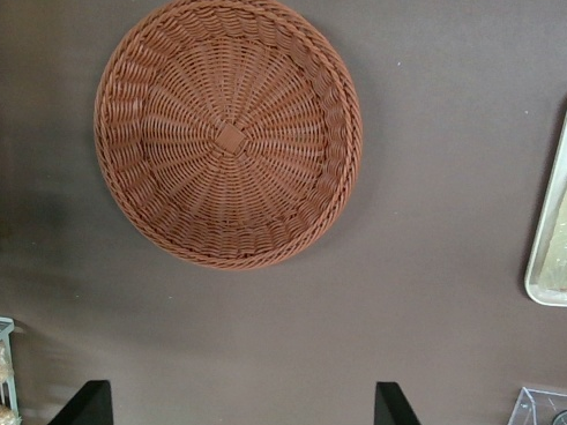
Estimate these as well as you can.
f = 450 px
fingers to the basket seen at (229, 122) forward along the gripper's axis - 37.4 centimeters
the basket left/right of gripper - left
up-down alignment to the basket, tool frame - up by 13.2 centimeters
